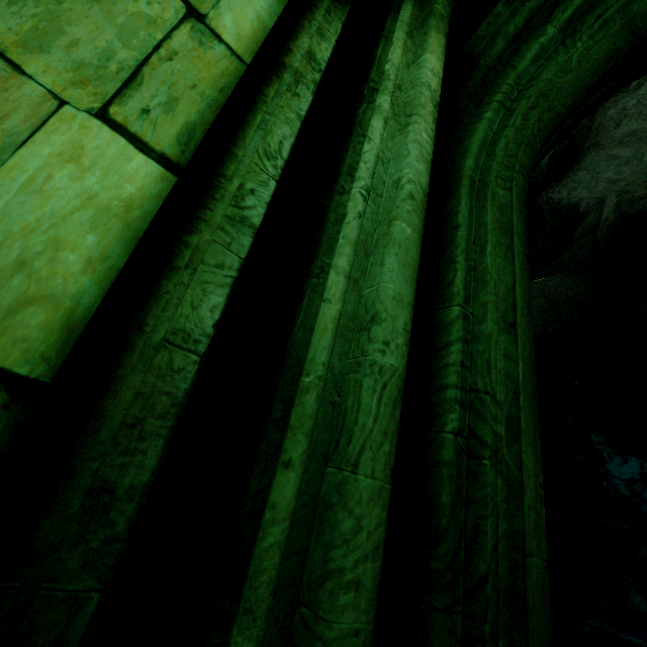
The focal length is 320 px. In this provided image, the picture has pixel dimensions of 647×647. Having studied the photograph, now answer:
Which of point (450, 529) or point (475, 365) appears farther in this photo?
point (475, 365)

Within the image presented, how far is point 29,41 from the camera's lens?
887mm

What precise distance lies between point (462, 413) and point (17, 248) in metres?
1.44

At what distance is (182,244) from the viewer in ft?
3.20

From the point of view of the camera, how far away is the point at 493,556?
3.33ft

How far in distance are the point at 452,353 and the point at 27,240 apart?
4.59 ft

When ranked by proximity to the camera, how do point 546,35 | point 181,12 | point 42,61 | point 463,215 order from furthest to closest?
1. point 546,35
2. point 463,215
3. point 181,12
4. point 42,61

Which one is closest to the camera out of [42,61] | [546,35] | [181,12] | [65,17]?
[42,61]

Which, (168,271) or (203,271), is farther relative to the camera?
(203,271)

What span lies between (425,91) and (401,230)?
0.85 m

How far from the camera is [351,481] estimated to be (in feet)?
2.48

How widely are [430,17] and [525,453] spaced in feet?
7.37

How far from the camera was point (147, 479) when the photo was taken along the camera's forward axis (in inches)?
31.4

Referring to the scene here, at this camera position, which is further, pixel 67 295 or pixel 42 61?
pixel 42 61

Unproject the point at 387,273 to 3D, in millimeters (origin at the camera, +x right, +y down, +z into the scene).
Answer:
(202, -158, 1020)

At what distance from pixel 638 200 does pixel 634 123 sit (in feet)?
16.4

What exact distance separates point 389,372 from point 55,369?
84 centimetres

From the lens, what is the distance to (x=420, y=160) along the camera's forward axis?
129 cm

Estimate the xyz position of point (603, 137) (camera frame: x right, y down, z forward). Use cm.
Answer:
(925, -614, 1071)

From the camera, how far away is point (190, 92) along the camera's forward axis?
1.17 metres

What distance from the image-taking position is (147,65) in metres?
1.09

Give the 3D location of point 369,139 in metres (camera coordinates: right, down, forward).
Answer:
(0.18, -0.73, 1.29)

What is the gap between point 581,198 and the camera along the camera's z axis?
10.2 metres
